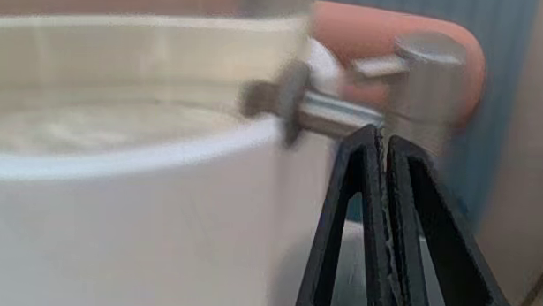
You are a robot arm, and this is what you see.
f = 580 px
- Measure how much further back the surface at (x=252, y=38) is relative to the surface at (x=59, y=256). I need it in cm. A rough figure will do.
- Approx. 3 cm
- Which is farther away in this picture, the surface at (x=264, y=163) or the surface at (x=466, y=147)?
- The surface at (x=466, y=147)
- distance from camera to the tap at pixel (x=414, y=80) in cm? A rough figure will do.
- Approx. 22 cm
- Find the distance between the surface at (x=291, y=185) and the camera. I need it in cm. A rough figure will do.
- Approx. 25 cm
